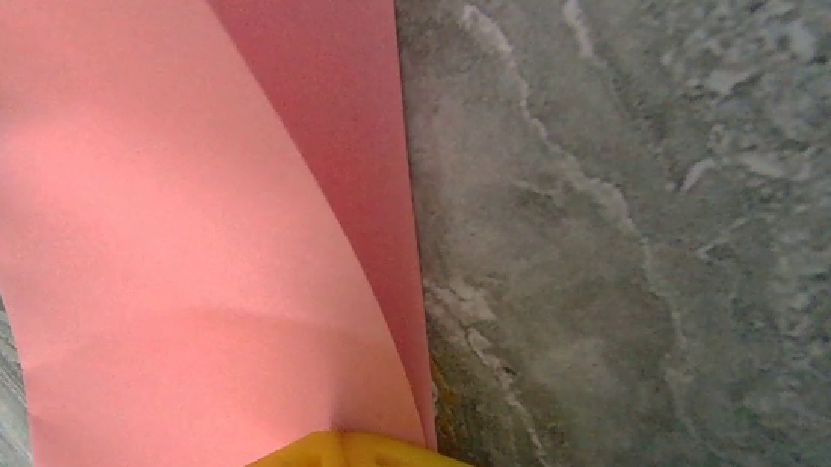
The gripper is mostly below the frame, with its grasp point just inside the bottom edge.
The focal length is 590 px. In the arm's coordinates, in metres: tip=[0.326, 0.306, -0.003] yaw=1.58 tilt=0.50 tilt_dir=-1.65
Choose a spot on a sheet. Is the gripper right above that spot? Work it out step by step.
Sheet: pixel (183, 221)
Going straight down, the gripper lands at: (356, 459)
Offset right in the image ≈ -0.027 m
Offset up in the image ≈ 0.037 m
Image right, in the arm's axes = (cos(yaw), sin(yaw)) = (cos(1.58), sin(1.58)) = (-0.009, 1.000)
Image up, in the arm's axes = (-sin(yaw), cos(yaw)) = (-1.000, -0.009)
Move = offset right * image right + offset up * image up = -0.027 * (-0.009, 1.000) + 0.037 * (-1.000, -0.009) = (-0.037, -0.027) m
New position = tip + move = (0.326, 0.306) + (-0.037, -0.027) = (0.289, 0.279) m
Length of the move = sqrt((-0.037)^2 + (-0.027)^2) = 0.046 m
Lined up (within 0.02 m)? 0.046 >= 0.02, so no
